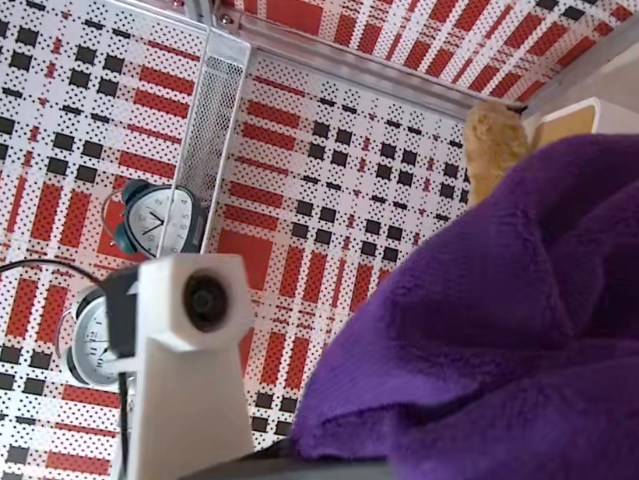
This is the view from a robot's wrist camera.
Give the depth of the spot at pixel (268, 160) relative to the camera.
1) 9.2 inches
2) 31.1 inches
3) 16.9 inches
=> 2
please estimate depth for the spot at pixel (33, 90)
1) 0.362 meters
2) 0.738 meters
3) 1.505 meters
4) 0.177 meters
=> 2
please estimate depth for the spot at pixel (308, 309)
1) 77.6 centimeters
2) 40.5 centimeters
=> 1
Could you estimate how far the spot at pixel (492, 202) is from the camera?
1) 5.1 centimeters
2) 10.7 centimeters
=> 2
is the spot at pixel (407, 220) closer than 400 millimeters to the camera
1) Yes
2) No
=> 2
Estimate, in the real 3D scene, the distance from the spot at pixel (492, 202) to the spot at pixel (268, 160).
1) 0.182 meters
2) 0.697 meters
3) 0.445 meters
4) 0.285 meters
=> 2
